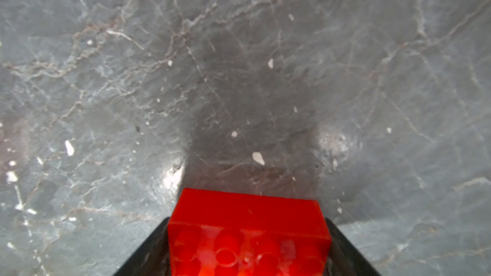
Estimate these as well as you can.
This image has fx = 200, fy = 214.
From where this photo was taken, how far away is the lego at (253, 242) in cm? 7.9 centimetres
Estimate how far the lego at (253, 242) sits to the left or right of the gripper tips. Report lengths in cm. 0.1 centimetres to the right
